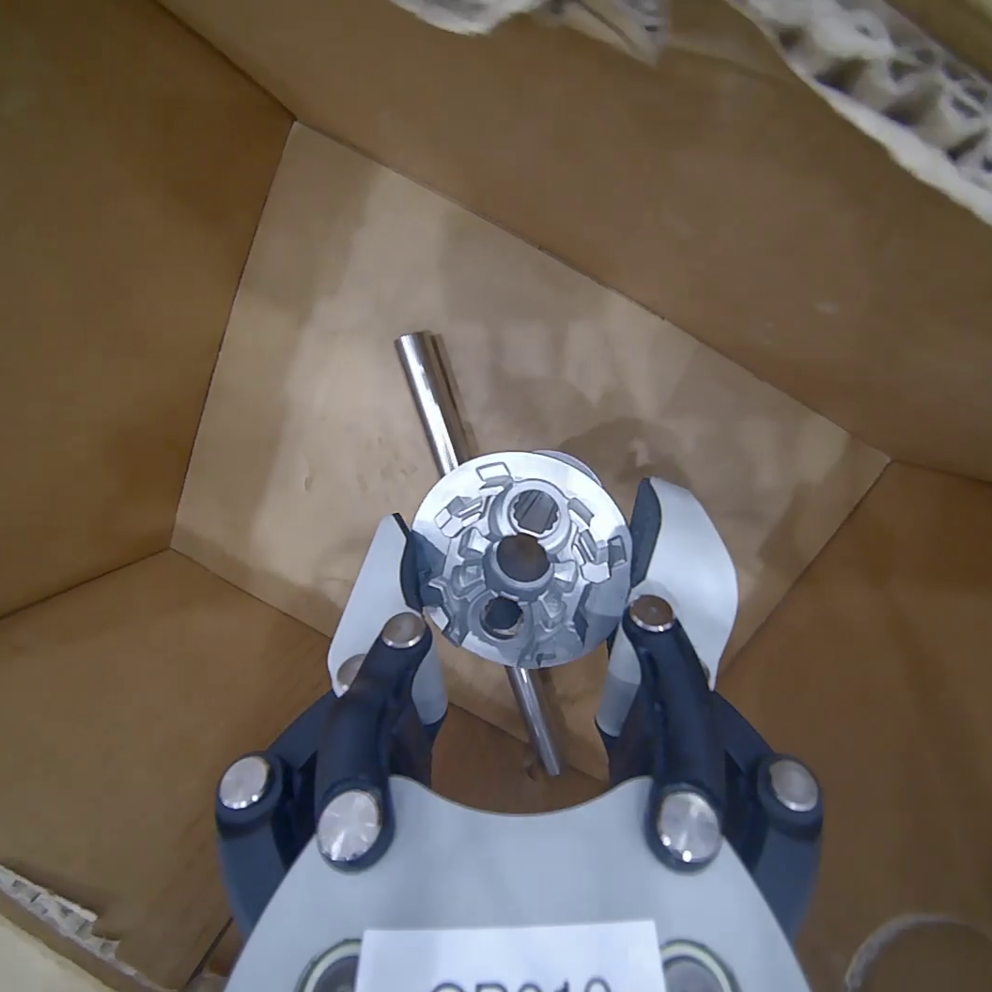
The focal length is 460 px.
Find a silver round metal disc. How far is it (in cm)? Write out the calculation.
Position in the image: (518, 576)
Opposite edges: (507, 452), (544, 666)
Size in the image = √((544 − 507)² + (666 − 452)²) = 217 px
Physical size ≈ 5.2 cm
Depth = focal length × physical size / size in the image = 460 × 5.2 / 217 = 11.0 cm
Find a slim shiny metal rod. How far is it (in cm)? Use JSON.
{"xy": [433, 404], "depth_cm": 18.9}
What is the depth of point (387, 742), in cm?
6.8
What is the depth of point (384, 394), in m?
0.205
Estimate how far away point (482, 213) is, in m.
0.172
